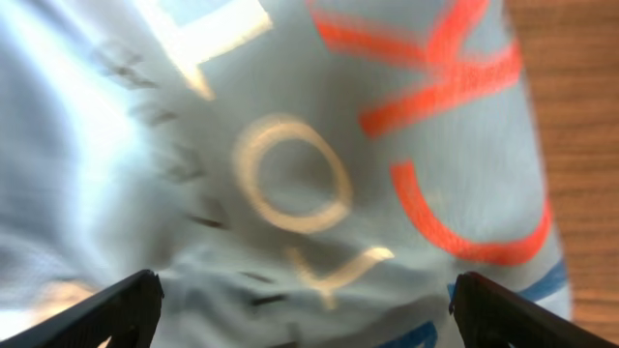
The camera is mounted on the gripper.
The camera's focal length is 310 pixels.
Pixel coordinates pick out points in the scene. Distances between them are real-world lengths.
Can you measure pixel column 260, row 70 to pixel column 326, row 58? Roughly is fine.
24mm
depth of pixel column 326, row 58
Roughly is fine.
113mm
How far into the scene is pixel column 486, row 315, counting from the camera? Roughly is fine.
79mm
